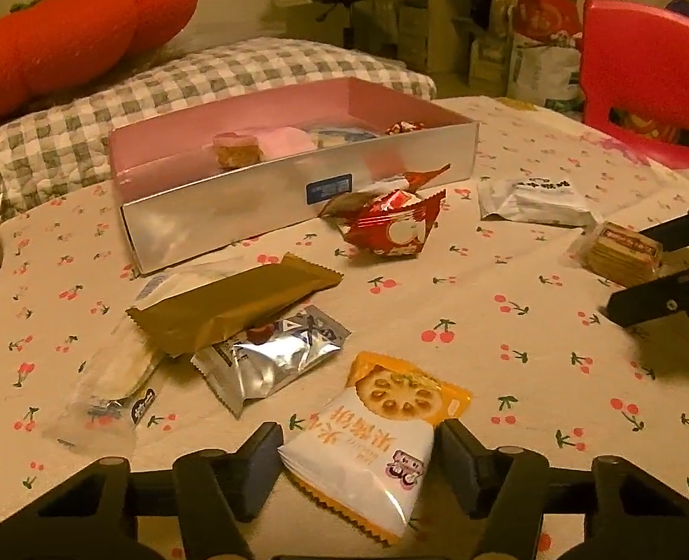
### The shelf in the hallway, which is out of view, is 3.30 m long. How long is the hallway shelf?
3.30 m

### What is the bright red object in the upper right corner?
A plastic chair

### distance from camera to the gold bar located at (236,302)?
The estimated depth of the gold bar located at (236,302) from the camera is 19.6 centimeters.

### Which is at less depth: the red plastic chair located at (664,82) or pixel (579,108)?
In the depth comparison of the red plastic chair located at (664,82) and pixel (579,108), the closer one is the red plastic chair located at (664,82).

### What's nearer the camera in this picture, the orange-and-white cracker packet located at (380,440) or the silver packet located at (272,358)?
The orange-and-white cracker packet located at (380,440) and the silver packet located at (272,358) differ in depth, and the closer of them is the orange-and-white cracker packet.

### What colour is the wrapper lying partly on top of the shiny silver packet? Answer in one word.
Gold

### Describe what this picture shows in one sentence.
Wrapped snacks are scattered on a cherry-print tablecloth around an open box, with dark gripper fingers at the edge of the view.

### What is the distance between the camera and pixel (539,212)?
In this image, the depth of pixel (539,212) is roughly 27.7 centimeters.

